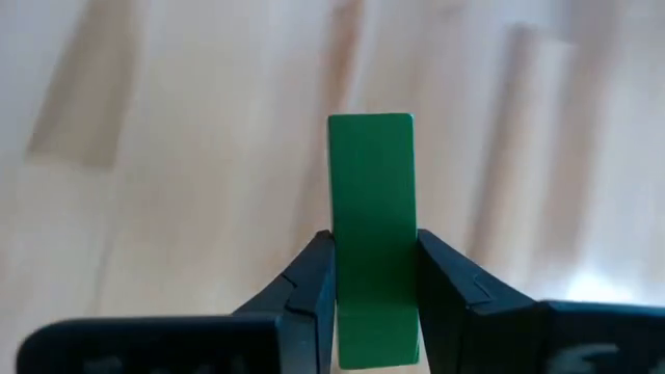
the spot at pixel (432, 156) camera distance	184 mm.
depth to the spot at pixel (496, 212)	198 mm.
sensor-to-spot at pixel (572, 29) distance	208 mm.
shallower of the spot at pixel (558, 122) and the spot at pixel (289, 59)	The spot at pixel (289, 59).
Distance (the spot at pixel (152, 292), the spot at pixel (432, 156))	153 mm.
